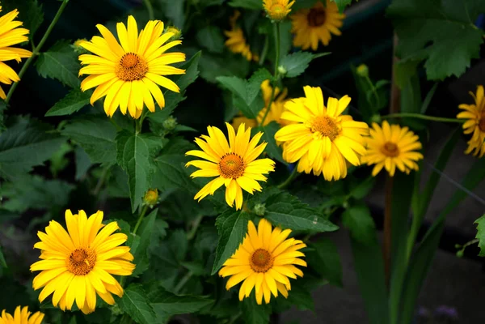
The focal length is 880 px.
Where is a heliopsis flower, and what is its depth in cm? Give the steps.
Position in the image: (130, 66)
Endpoints: (81, 88), (181, 42)
Span in pixels = √((181 − 81)² + (88 − 42)²) = 110 px
Real span ≈ 6.7 cm
Depth = focal length × real span ÷ span in pixels = 880 × 6.7 ÷ 110 = 53.6 cm
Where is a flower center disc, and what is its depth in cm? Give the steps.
Position in the image: (131, 67)
Endpoints: (115, 71), (147, 65)
Span in pixels = √((147 − 115)² + (71 − 65)²) = 33 px
Real span ≈ 2.0 cm
Depth = focal length × real span ÷ span in pixels = 880 × 2.0 ÷ 33 = 53.3 cm
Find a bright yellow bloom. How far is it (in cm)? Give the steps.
Position in the image: (81, 262)
Endpoints: (39, 300), (119, 228)
Span in pixels = √((119 − 39)² + (300 − 228)²) = 108 px
Real span ≈ 6.4 cm
Depth = focal length × real span ÷ span in pixels = 880 × 6.4 ÷ 108 = 52.1 cm
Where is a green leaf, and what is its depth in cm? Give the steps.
Position in the image: (229, 235)
Endpoints: (213, 274), (238, 211)
Span in pixels = √((238 − 213)² + (274 − 211)²) = 68 px
Real span ≈ 4.1 cm
Depth = focal length × real span ÷ span in pixels = 880 × 4.1 ÷ 68 = 53.1 cm
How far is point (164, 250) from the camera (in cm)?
69.5
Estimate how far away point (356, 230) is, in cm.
68.7
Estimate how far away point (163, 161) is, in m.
0.603
